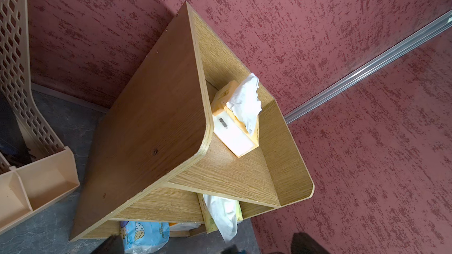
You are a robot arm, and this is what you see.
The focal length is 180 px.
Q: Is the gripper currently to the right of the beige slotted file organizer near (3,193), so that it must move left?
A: yep
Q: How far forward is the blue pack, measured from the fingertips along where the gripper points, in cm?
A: 21.2
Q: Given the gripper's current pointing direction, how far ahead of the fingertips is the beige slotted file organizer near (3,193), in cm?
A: 17.0
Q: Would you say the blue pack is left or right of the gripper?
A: left
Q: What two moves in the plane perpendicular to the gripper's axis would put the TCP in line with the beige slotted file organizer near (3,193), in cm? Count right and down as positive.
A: [-34.9, 12.0]
